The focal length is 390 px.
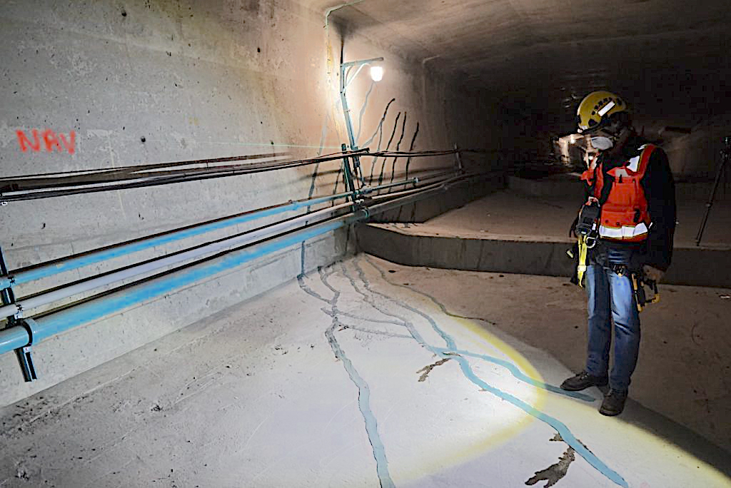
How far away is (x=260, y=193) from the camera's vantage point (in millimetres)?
3373

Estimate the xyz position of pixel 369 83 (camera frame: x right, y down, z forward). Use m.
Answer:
(0.05, -1.99, 4.82)

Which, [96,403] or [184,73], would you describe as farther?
[184,73]

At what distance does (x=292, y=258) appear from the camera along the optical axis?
372 cm

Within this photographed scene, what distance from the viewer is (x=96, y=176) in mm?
2305

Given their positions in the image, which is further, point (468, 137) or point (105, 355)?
point (468, 137)

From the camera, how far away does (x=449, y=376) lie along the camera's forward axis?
2182mm

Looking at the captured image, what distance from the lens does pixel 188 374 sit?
7.42 ft

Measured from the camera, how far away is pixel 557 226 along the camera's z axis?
15.6 ft

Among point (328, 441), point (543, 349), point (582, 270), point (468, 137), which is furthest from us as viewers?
point (468, 137)

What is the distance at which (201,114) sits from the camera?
113 inches

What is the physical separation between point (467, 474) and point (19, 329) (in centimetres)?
207

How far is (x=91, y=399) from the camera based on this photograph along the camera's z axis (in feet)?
6.75

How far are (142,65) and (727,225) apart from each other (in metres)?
5.94

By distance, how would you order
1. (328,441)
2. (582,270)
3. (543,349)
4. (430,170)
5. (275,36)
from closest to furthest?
(328,441) < (582,270) < (543,349) < (275,36) < (430,170)

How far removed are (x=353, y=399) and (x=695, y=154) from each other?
11.6 metres

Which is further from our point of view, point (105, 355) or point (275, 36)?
point (275, 36)

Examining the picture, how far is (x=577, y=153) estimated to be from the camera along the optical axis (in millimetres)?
16484

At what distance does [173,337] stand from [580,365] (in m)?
2.61

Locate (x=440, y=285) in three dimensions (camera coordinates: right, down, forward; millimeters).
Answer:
(701, 382, 3613)

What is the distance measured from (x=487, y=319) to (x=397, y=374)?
1.00 metres

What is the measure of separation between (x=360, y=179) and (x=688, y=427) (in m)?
3.52

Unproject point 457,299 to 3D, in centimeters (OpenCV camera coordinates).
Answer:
(78, 47, 328)
